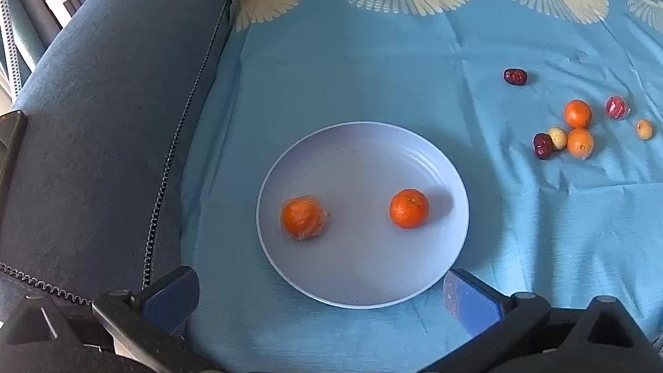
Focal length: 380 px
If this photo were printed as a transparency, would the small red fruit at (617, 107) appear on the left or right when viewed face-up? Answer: right
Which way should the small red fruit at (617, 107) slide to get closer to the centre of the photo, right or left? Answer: left
